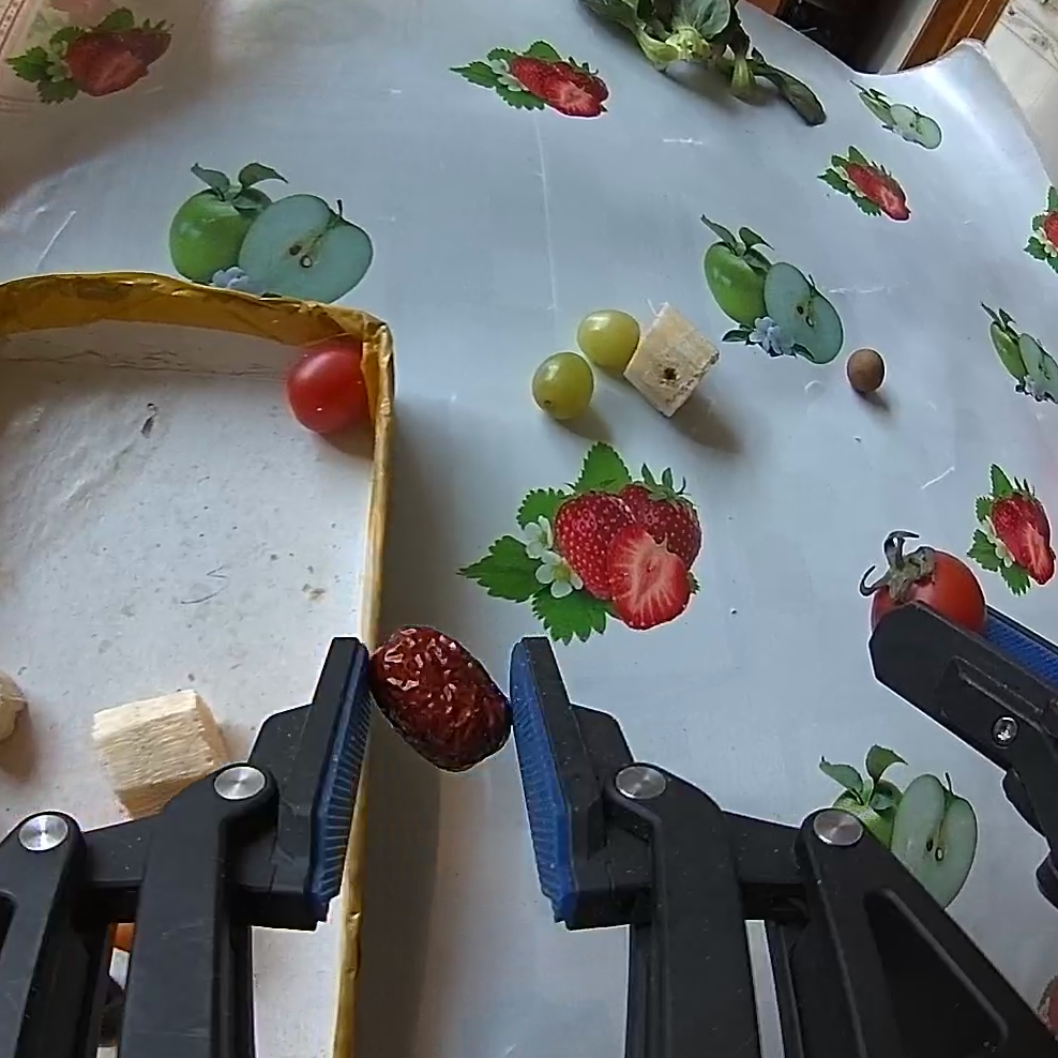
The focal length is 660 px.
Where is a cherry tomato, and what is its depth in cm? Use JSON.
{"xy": [329, 388], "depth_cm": 21.8}
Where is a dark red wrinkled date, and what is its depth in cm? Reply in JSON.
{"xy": [441, 698], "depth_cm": 11.4}
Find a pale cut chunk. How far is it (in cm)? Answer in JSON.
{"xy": [671, 358], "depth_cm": 24.2}
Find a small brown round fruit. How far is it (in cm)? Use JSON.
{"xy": [864, 372], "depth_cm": 28.0}
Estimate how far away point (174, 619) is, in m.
0.20
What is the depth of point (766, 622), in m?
0.23
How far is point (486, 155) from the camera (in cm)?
29.5
